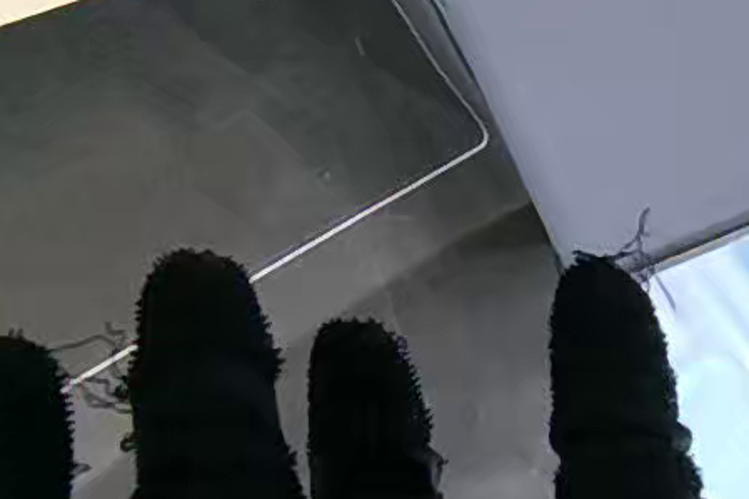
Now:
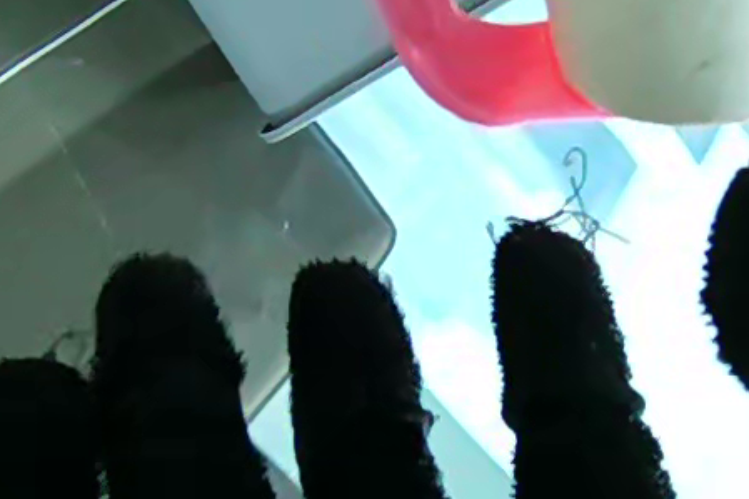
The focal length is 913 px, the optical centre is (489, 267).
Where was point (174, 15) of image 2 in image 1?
[488, 184]
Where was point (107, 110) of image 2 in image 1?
[424, 261]
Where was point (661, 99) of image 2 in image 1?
moved
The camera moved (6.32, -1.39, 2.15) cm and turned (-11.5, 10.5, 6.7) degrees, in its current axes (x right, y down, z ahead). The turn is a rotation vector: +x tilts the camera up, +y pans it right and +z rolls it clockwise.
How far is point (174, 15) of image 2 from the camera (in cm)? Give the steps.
Match in image 1: (488, 184)
Lens distortion: small
With the camera's turn undone = (488, 184) rotated by (11.5, -10.5, -6.7) degrees = (294, 1)
Parallax in x = 294 − 174 = 120 px
Pixels from centre = 294 − 489 = -195 px
Depth = (focal length × move right − pixels from centre × move ahead) ÷ parallax = (913 × 6.32 − (-195) × 2.15) ÷ 120 = (5770.16 − (-419.25)) ÷ 120 = 6189.41 ÷ 120 = 51.6 cm
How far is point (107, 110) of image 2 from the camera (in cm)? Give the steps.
Match in image 1: (424, 261)
Lens distortion: small
With the camera's turn undone = (424, 261) rotated by (11.5, -10.5, -6.7) degrees = (237, 90)
Parallax in x = 237 − 107 = 130 px
Pixels from centre = 237 − 489 = -252 px
Depth = (focal length × move right − pixels from centre × move ahead) ÷ parallax = (913 × 6.32 − (-252) × 2.15) ÷ 130 = (5770.16 − (-541.8)) ÷ 130 = 6311.96 ÷ 130 = 48.6 cm
